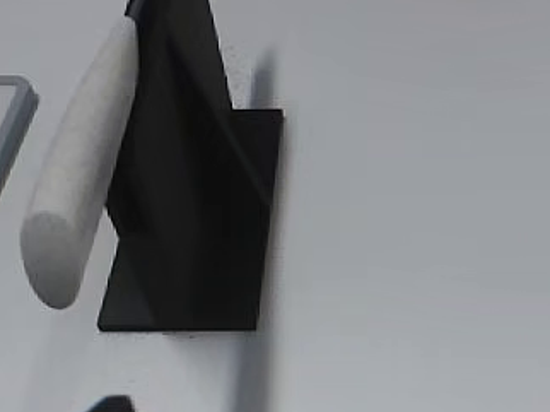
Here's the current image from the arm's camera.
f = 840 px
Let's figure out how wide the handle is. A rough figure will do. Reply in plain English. The handle is approximately 2 cm in width.
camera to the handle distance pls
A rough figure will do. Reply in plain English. In this image, the depth of the handle is roughly 27 cm.
